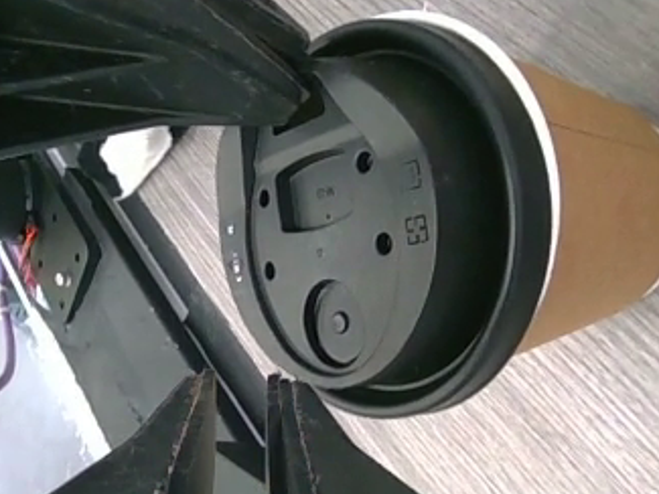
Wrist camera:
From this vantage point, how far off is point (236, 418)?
39.2 cm.

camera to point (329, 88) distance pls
16.4 cm.

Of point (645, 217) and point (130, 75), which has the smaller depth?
Point (130, 75).

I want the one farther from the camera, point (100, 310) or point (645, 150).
Point (100, 310).

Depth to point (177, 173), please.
41.2 cm.

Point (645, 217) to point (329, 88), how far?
8.4 cm.

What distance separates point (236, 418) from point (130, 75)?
26.7 cm.

